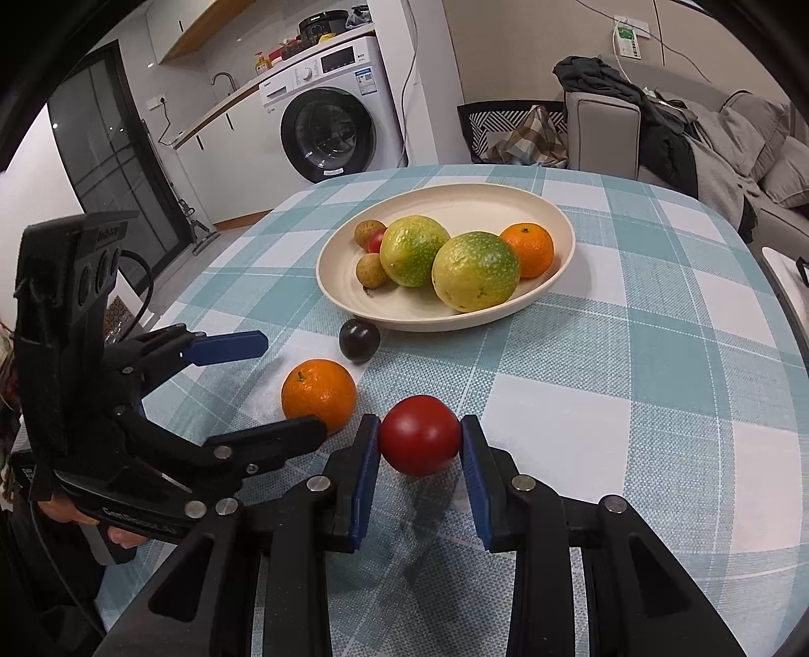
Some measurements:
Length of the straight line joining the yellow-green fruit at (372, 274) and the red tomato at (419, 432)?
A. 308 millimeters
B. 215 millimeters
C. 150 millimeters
C
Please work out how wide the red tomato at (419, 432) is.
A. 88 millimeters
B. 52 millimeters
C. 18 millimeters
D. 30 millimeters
D
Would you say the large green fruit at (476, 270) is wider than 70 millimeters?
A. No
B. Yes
A
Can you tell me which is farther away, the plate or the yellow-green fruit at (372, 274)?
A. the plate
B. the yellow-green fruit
A
